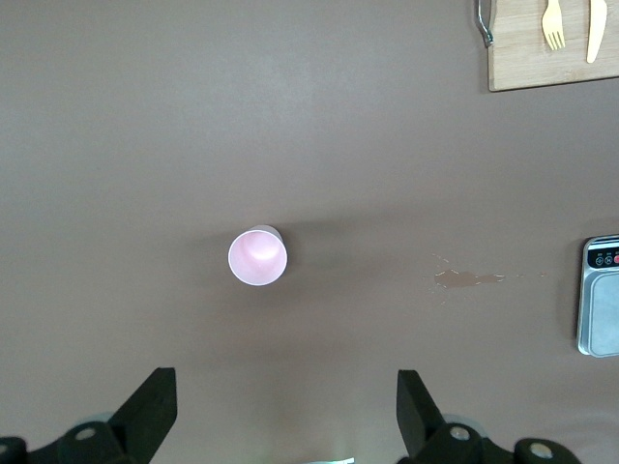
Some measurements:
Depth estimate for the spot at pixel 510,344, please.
Maybe 63.2cm.
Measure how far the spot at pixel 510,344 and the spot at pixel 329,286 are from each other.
They're about 32.9cm apart.
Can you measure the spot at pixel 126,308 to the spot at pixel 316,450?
About 41.6cm, straight-line.
